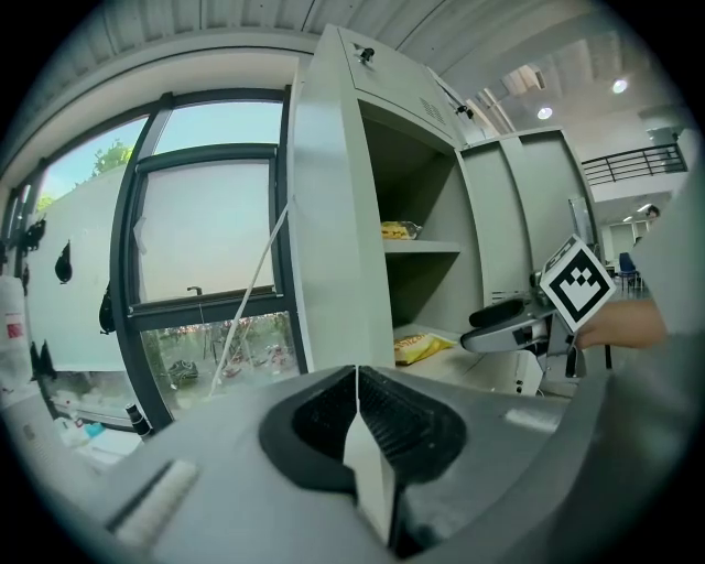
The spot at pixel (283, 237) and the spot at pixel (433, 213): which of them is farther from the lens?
The spot at pixel (283, 237).
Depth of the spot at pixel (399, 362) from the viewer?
25.5 centimetres.
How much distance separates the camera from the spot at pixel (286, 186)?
73.3 centimetres.
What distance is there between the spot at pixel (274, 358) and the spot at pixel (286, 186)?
94.1 centimetres.
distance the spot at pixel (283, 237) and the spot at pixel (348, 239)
67.4 centimetres.
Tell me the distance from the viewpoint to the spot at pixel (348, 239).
17.3 centimetres.
